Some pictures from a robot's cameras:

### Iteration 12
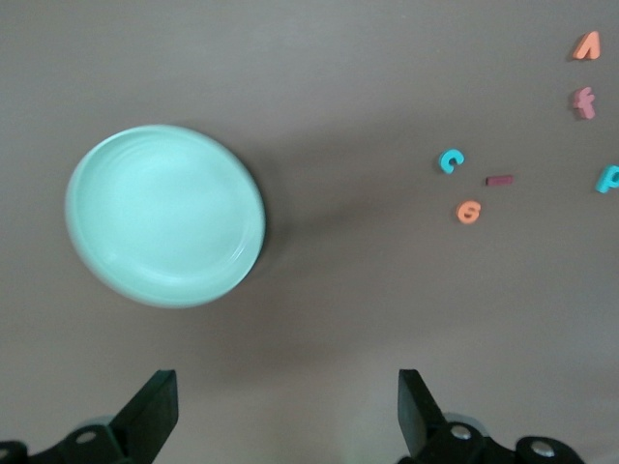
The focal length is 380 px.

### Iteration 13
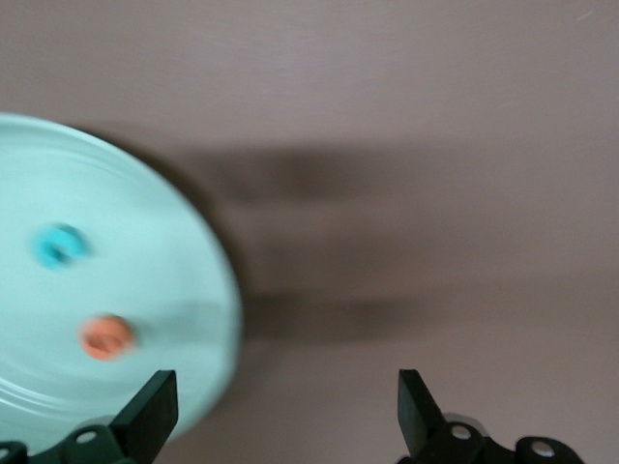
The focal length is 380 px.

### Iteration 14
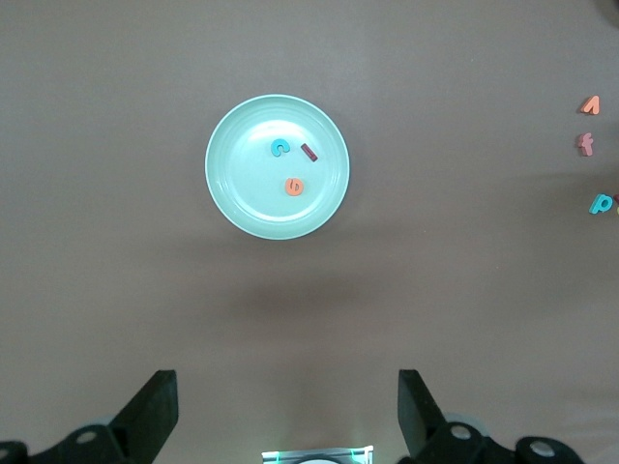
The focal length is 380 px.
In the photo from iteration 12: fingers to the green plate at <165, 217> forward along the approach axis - 25 centimetres

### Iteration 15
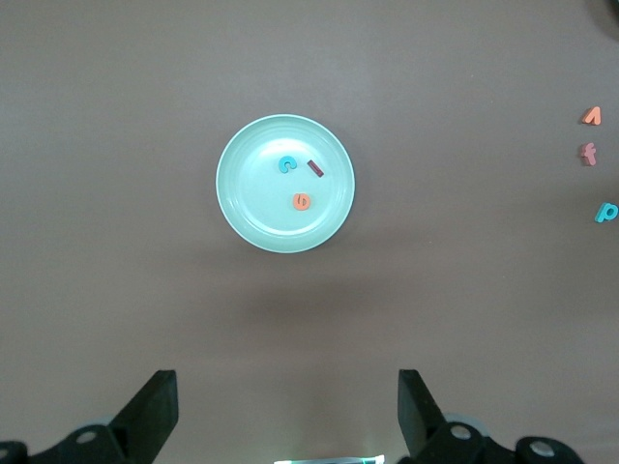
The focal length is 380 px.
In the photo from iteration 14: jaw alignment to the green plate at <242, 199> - left: 9 centimetres, up: 8 centimetres
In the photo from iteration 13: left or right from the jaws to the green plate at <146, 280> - left
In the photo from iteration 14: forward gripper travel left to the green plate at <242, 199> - 38 centimetres
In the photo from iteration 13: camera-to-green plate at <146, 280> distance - 21 centimetres
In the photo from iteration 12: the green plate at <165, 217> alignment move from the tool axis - left: 15 centimetres, up: 6 centimetres
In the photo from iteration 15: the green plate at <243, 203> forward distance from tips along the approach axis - 40 centimetres
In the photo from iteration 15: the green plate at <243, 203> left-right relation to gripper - left
